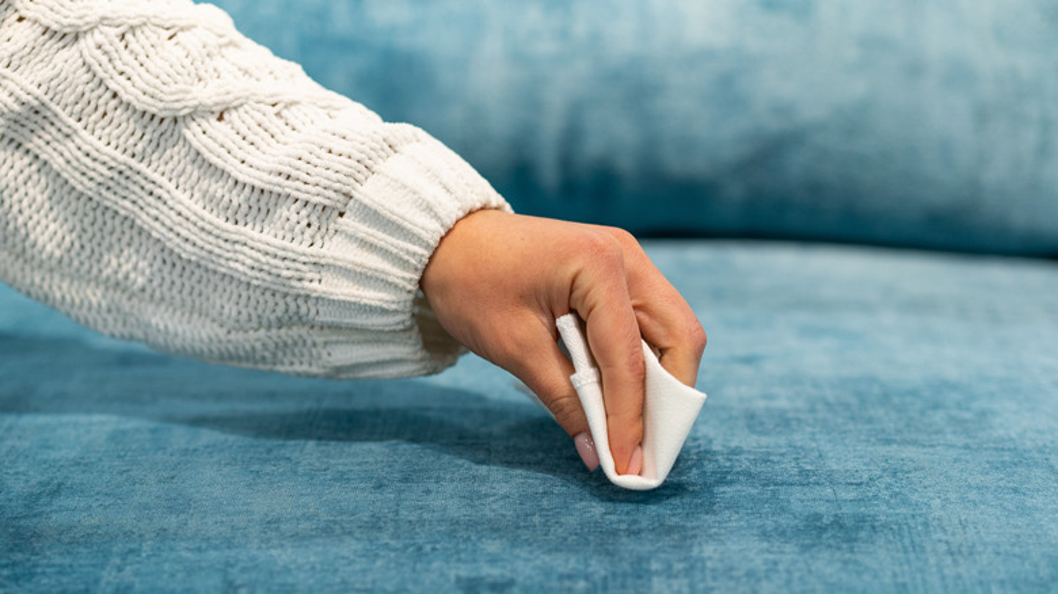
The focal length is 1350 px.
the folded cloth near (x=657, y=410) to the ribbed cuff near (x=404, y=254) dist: 10.6 centimetres
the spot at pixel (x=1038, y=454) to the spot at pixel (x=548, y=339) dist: 18.8 centimetres
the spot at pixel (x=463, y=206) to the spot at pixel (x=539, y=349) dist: 5.8 centimetres
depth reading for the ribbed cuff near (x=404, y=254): 48.5 centimetres
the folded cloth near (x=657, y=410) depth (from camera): 46.5 centimetres
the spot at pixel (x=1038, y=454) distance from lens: 50.1 centimetres
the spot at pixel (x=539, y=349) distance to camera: 47.8 centimetres
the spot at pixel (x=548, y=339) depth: 47.8 centimetres
